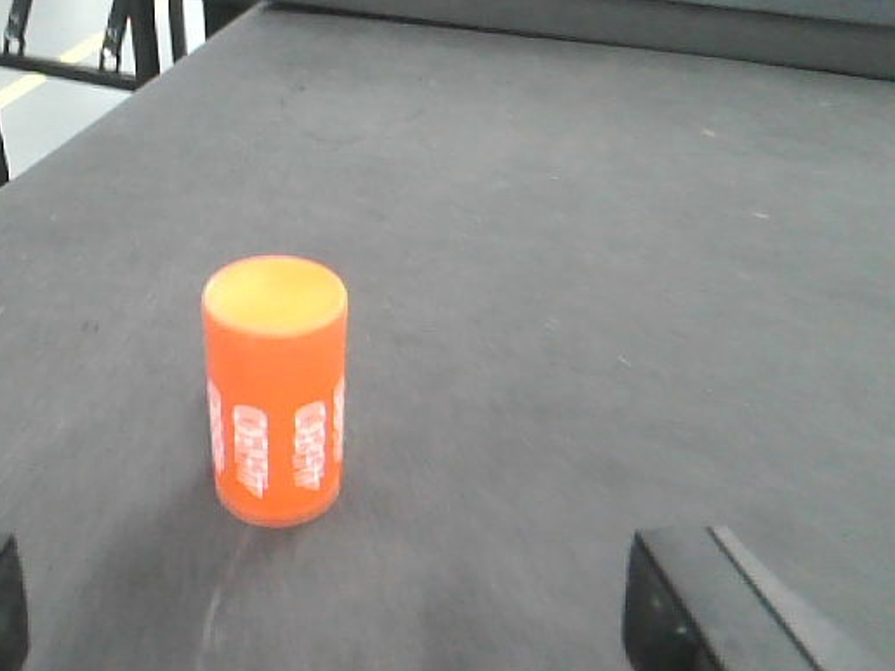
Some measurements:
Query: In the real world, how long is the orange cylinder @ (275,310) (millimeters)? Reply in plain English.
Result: The object referred to as the orange cylinder @ (275,310) is roughly 86 mm long.
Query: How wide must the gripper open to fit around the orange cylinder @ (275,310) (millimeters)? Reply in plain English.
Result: Edge to edge, the orange cylinder @ (275,310) spans 41 mm.
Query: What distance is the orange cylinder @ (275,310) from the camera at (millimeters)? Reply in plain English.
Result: The range from the camera to the orange cylinder @ (275,310) is 243 mm.
